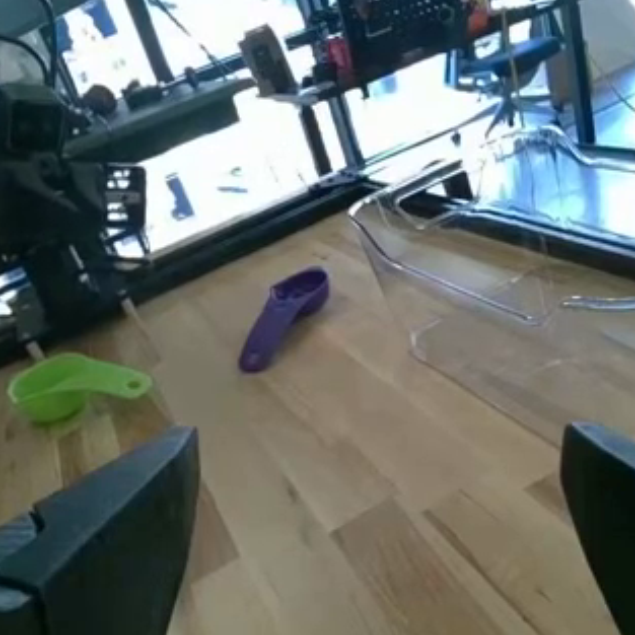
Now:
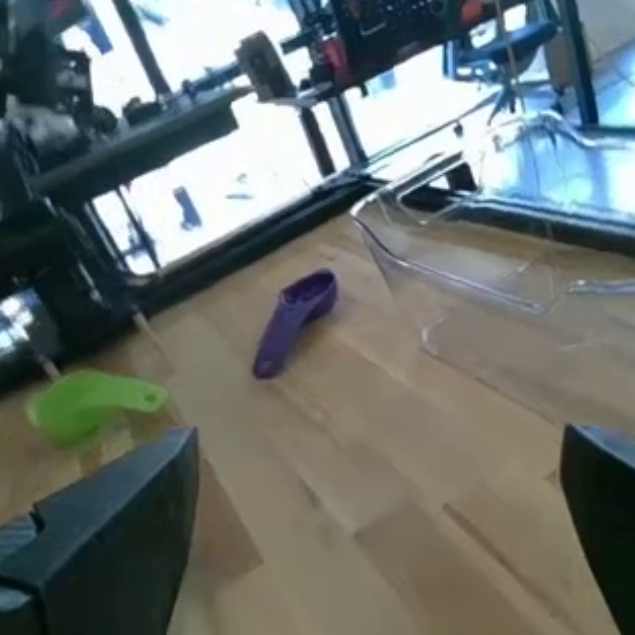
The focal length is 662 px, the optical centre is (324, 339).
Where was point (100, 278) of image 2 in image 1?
[90, 261]
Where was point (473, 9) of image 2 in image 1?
[479, 20]
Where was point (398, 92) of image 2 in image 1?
[399, 96]
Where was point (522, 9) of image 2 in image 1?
[527, 23]
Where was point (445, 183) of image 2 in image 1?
[442, 190]
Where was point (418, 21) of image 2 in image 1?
[425, 27]
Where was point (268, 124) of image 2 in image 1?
[268, 119]
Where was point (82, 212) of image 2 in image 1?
[74, 193]
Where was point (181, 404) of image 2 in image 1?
[165, 393]
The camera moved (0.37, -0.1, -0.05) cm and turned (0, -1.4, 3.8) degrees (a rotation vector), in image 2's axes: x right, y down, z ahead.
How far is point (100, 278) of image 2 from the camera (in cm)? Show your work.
Match in image 1: (90, 261)
Lens distortion: small
Corrected for the turn = (90, 261) rotated by (0, 1.4, -3.8) degrees = (103, 277)
Shift in x = 103 - 100 = 3 px, too small to triangulate
Depth by eye ~ 73.8 cm
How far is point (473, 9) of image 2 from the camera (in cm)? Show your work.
Match in image 1: (479, 20)
Lens distortion: small
Corrected for the turn = (479, 20) rotated by (0, 1.4, -3.8) degrees = (474, 8)
Shift in x = 474 - 473 = 1 px, too small to triangulate
Depth by eye ~ 257.4 cm
